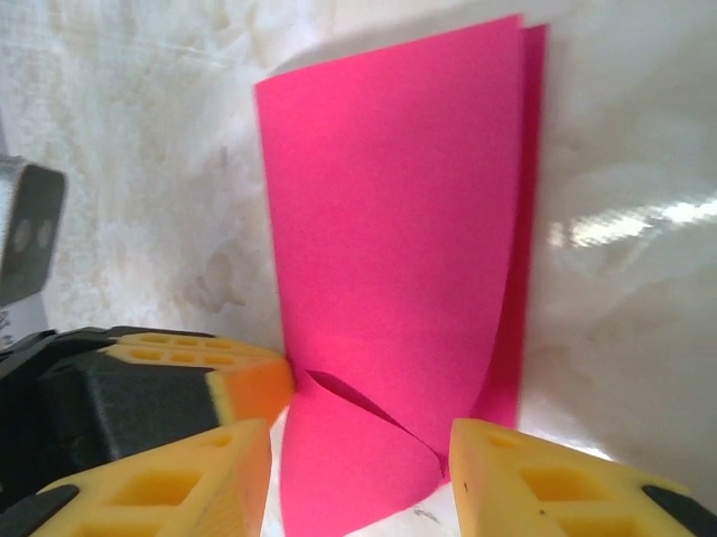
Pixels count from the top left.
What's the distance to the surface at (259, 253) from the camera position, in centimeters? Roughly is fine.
about 17 centimeters

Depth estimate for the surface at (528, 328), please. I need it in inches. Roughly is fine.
about 4 inches

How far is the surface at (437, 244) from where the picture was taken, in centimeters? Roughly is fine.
about 11 centimeters

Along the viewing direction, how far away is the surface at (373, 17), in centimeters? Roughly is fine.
about 12 centimeters

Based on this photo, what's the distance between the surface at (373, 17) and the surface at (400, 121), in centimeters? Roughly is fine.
about 3 centimeters

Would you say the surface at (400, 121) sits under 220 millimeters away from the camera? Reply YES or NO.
YES

